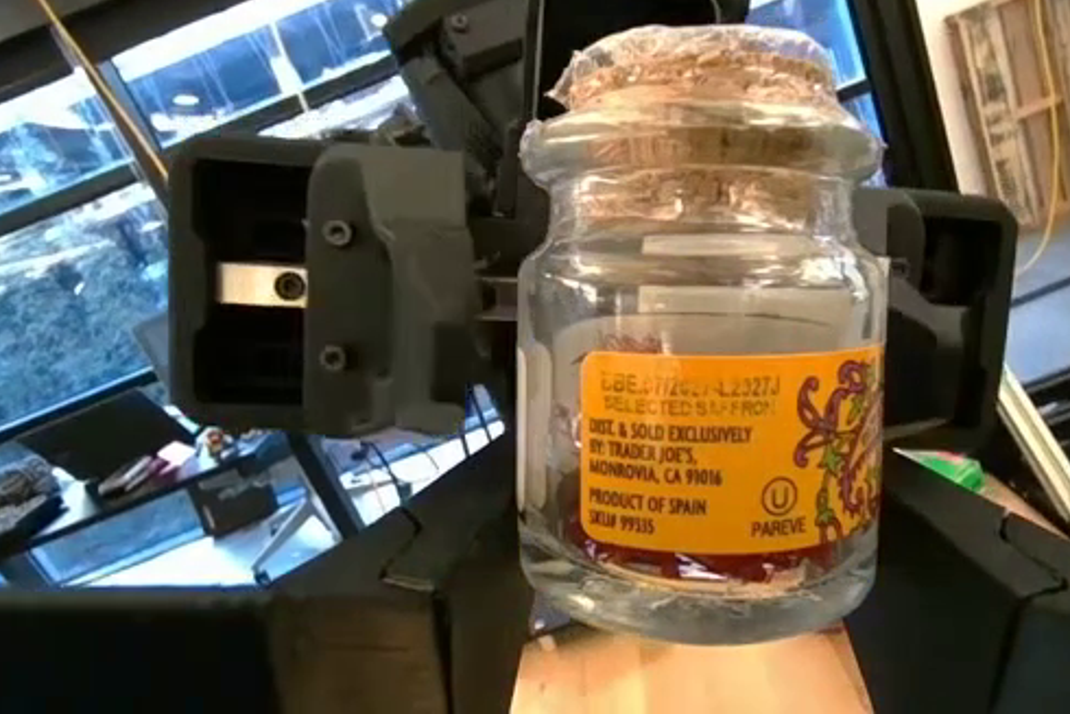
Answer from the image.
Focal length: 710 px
gripper aperture needed for the orange label (cm)?
1.8 centimetres

Does the jar have a width larger than 1.7 centimetres? Return a boolean.
True

Tell me the actual length of the orange label. Give it in cm.
3.1 centimetres

What length does the jar have (cm)?
6.0 centimetres

The orange label near <728, 439> is how far from the jar near <704, 284> (cm)?
1.4 centimetres

